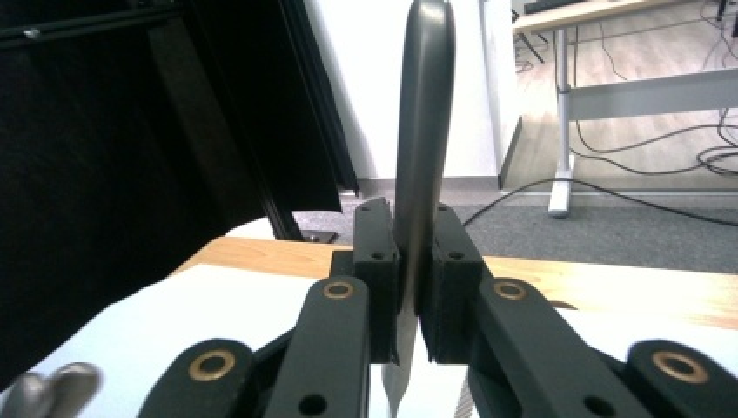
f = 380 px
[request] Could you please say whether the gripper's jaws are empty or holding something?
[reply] Holding something
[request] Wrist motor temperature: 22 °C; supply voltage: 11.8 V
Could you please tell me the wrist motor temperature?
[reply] 22 °C
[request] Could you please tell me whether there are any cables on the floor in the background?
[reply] Yes, there are dark cables lying on the floor.
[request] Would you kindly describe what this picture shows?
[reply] A black two-fingered gripper holds a metal knife above a table with a white surface, with a black curtain on the left and a desk leg and cables in the background.
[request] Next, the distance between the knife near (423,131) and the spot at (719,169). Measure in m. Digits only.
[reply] 1.93
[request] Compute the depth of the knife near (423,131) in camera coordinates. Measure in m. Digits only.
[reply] 0.07
